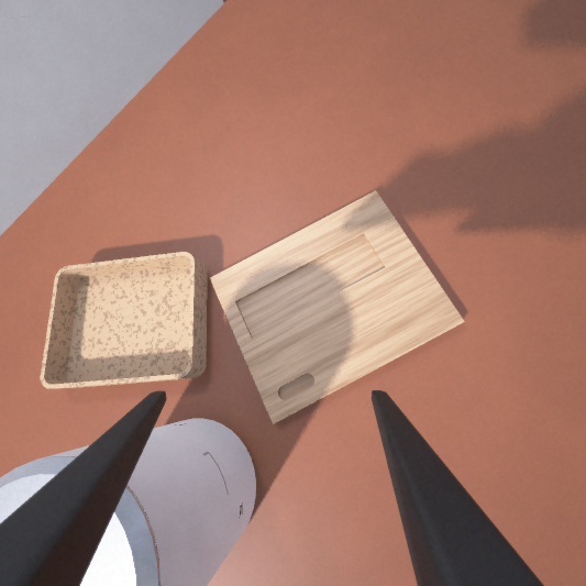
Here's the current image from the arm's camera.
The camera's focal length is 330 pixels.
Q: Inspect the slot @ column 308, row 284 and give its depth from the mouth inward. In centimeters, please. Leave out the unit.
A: 0.4
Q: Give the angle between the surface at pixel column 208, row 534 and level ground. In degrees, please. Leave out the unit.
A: 90
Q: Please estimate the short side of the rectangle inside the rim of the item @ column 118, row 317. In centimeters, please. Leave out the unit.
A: 7.5
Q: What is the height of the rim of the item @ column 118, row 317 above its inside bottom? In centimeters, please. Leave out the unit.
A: 1.8
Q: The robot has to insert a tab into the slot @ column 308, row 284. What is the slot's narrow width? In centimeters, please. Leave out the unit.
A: 2.7
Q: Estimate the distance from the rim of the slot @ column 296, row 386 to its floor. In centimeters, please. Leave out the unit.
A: 0.4
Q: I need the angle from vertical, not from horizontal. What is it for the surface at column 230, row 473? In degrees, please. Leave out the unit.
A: 0
